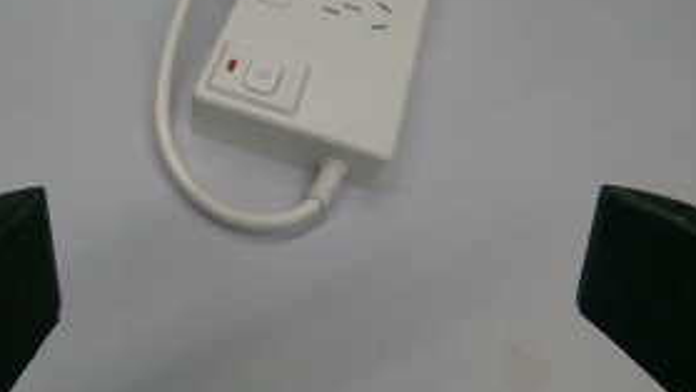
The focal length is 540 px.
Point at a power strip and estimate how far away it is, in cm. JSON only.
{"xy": [305, 78], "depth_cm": 22.7}
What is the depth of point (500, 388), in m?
0.20
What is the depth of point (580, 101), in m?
0.28
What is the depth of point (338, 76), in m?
0.23
